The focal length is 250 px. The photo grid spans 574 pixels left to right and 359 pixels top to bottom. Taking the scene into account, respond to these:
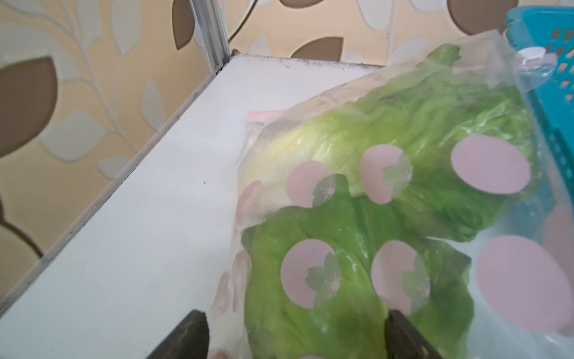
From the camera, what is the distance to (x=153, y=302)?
0.644 ft

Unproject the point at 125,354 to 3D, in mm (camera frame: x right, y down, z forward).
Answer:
(-114, 116, 175)

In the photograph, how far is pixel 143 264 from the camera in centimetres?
21.7

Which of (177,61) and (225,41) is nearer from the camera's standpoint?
(177,61)

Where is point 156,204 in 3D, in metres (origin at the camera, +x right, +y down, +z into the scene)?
(-0.134, 0.025, 0.258)

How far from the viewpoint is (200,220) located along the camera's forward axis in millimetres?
242

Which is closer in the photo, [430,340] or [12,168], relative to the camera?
[430,340]

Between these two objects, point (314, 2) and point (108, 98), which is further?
point (314, 2)

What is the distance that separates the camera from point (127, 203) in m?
0.261

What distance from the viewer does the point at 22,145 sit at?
245 millimetres

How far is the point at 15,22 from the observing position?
22.7 centimetres

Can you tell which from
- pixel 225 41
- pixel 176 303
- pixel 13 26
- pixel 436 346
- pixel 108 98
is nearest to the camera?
pixel 436 346

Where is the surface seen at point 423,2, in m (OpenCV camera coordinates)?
(0.201, -0.242, 0.353)

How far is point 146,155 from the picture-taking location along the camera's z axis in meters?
0.307

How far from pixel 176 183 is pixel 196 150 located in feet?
0.166

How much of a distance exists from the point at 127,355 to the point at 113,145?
257 mm

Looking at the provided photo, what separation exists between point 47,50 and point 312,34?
352mm

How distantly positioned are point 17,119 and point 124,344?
0.718ft

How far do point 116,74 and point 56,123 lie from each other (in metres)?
0.095

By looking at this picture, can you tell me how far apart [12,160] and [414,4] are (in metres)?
0.514

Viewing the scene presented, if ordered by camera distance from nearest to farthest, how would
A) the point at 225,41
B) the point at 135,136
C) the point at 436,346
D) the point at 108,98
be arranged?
1. the point at 436,346
2. the point at 108,98
3. the point at 135,136
4. the point at 225,41

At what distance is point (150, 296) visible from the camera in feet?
0.654

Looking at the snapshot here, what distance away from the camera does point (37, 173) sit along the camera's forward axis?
25.9cm
